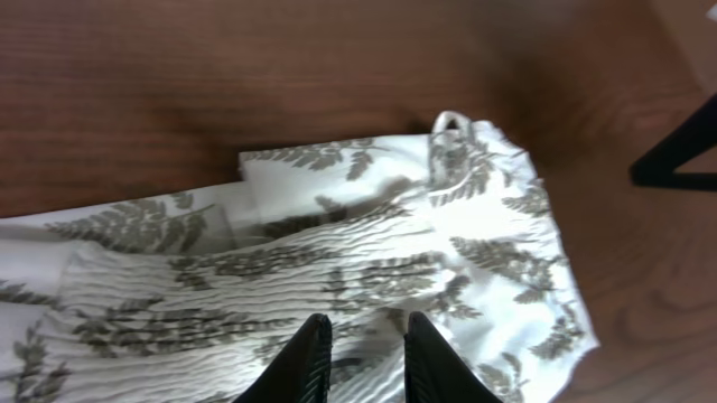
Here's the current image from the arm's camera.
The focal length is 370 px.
The garment at <374, 228> lies roughly 132 mm from the fingertips.
